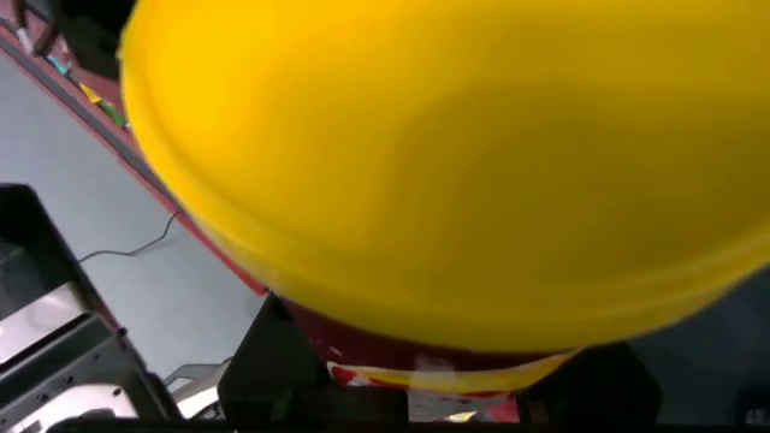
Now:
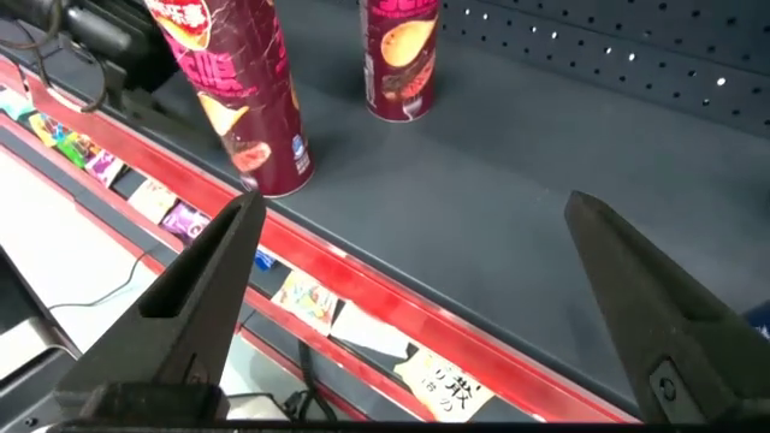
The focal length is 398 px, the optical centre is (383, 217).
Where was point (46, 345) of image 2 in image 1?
[78, 311]
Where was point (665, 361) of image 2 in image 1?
on the gripper
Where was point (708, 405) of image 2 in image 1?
on the gripper
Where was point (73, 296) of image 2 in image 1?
[114, 244]
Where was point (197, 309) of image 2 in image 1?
on the gripper
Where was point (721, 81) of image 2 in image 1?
out of view
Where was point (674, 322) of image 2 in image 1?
on the gripper
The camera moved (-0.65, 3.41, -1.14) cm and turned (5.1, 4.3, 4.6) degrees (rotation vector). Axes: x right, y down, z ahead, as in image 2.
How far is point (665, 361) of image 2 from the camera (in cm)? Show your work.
Match in image 1: it moves with the camera, so can't triangulate
Depth by eye ≈ 7.6 cm
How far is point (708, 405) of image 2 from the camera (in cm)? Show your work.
Match in image 1: it moves with the camera, so can't triangulate
Depth by eye ≈ 6.6 cm
